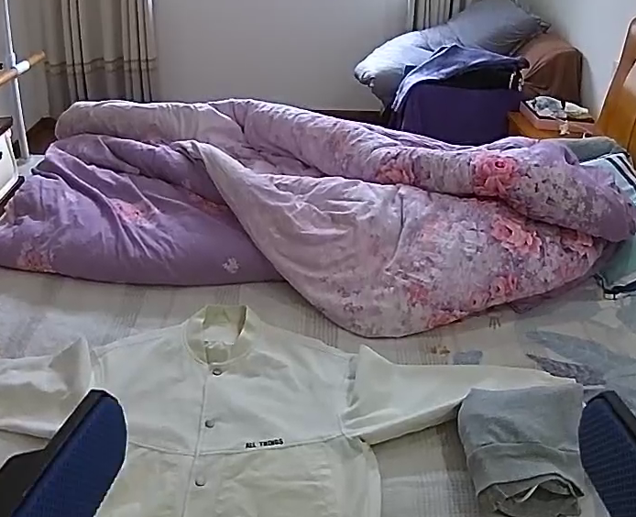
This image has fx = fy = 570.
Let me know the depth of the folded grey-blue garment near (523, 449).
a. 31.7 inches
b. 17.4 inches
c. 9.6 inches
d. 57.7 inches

a

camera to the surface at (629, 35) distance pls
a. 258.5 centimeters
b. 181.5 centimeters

b

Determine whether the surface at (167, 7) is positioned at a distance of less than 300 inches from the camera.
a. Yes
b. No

a

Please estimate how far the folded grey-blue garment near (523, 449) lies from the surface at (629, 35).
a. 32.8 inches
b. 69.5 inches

b

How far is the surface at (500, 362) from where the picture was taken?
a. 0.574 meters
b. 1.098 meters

b

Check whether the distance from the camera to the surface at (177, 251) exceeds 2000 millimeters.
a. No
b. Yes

a

